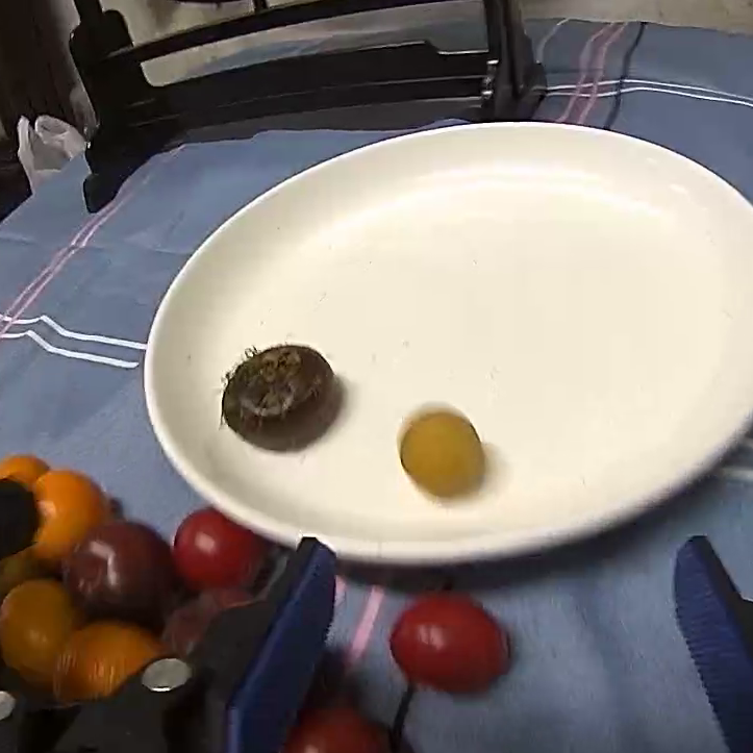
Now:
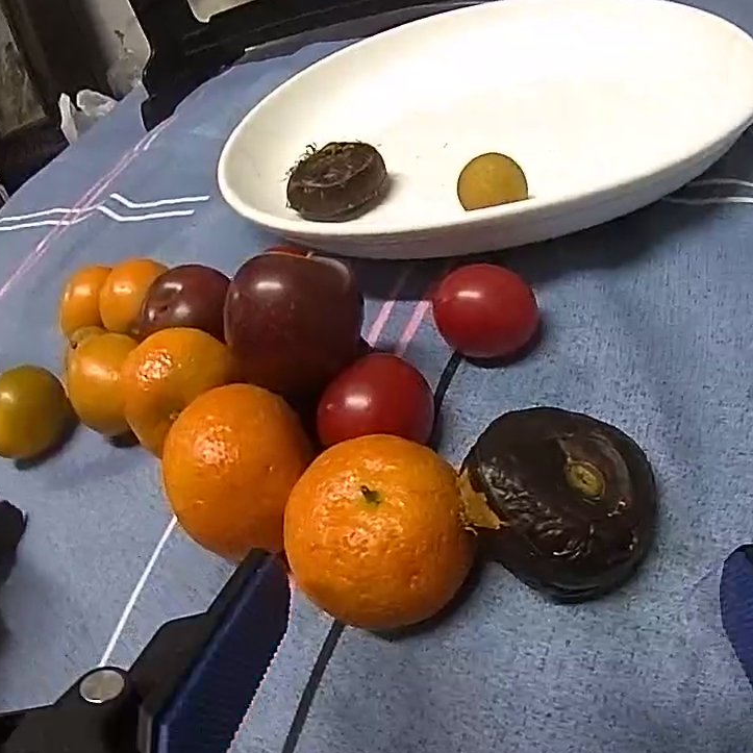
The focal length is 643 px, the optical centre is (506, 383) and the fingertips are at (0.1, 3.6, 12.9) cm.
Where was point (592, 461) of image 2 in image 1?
out of view
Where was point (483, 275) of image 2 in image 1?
[443, 615]
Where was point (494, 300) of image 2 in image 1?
[455, 648]
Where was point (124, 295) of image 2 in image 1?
[54, 517]
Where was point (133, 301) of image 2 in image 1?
[64, 534]
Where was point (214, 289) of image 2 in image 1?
[149, 564]
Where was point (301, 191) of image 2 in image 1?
[237, 412]
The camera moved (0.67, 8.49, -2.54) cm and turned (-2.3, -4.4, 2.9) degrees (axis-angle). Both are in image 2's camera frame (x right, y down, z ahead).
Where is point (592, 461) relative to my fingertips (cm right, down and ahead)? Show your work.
Same point in image 1: out of view, so can't triangulate
Estimated depth ≈ 13.5 cm
Right of the camera = (x - centre x) · depth / focal length = (592 - 506) · 13.5 / 643 = 1.8 cm
Down from the camera = (y - centre y) · depth / focal length = (461 - 383) · 13.5 / 643 = 1.6 cm
Offset = (right, down, depth) - fingertips = (1.8, 1.6, 13.5) - (0.1, 3.6, 12.9) = (1.7, -2.0, 0.6) cm
Is that point where the fingertips would close? maybe
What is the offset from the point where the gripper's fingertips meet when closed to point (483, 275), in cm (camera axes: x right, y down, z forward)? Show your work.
Same point in image 1: (443, 615)
Lens distortion: small
Without the rotation = (443, 615) rotated by (2.3, 4.4, -2.9) degrees = (504, 587)
Parallax in y = 587 - 275 = 312 px
Pixels from centre = 587 - 383 = 204 px
Depth = (focal length · move down - pixels from centre · move ahead) / parallax = (643 · 8.49 - 204 · (-2.54)) / 312 = (5459.07 - (-518.16)) / 312 = 5977.23 / 312 = 19.2 cm
Right of the camera = (x - centre x) · depth / focal length = (483 - 506) · 19.2 / 643 = -0.7 cm
Down from the camera = (y - centre y) · depth / focal length = (275 - 383) · 19.2 / 643 = -3.2 cm
Offset = (right, down, depth) - fingertips = (-0.7, -3.2, 19.2) - (0.1, 3.6, 12.9) = (-0.8, -6.8, 6.3) cm
Is that point where the fingertips would close? no
